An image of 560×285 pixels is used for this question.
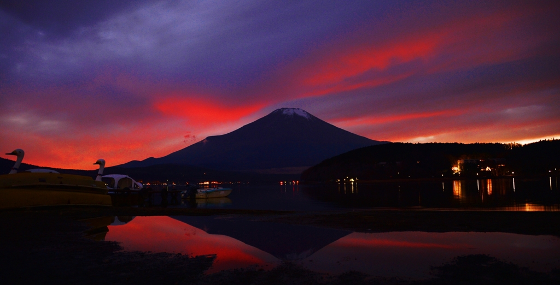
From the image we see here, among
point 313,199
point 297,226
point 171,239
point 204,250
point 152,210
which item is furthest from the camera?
point 313,199

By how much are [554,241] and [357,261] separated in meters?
5.99

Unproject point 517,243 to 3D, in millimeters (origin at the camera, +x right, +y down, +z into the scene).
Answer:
(6347, 2710, 10508)

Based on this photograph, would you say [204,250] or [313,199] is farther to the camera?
[313,199]

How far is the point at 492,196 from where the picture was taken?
40125mm

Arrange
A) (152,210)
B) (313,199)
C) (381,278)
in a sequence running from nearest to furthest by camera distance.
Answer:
(381,278), (152,210), (313,199)

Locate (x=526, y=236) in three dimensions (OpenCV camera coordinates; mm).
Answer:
(7329, 2790, 11703)

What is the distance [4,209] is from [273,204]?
24112 mm

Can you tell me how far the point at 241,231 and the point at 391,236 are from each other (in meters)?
5.53

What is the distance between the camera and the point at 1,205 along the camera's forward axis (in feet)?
73.0

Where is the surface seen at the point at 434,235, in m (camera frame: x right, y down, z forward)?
(4.87, 2.94, 12.41)

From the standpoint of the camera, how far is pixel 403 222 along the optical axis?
51.2ft

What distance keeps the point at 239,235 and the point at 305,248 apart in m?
3.73

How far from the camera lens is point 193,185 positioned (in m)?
58.3

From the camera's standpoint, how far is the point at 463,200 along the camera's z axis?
36844 millimetres

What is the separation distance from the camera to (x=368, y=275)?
293 inches

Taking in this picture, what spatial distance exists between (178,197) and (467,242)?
217ft

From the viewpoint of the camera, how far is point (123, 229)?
51.4 ft

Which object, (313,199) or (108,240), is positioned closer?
(108,240)

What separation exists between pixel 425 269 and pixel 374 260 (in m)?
1.31

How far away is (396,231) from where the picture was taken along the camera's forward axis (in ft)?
44.4

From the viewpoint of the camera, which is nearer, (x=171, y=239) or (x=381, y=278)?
(x=381, y=278)

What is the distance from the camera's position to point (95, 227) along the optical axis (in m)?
15.9
